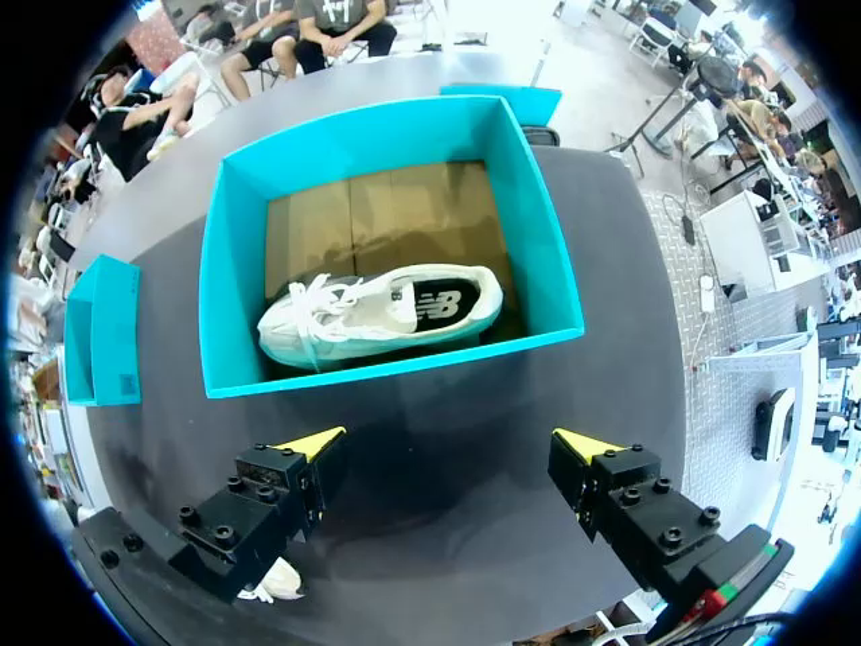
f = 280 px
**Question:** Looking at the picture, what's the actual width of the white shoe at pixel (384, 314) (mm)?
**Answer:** 75 mm

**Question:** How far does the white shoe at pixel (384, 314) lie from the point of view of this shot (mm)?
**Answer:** 261 mm

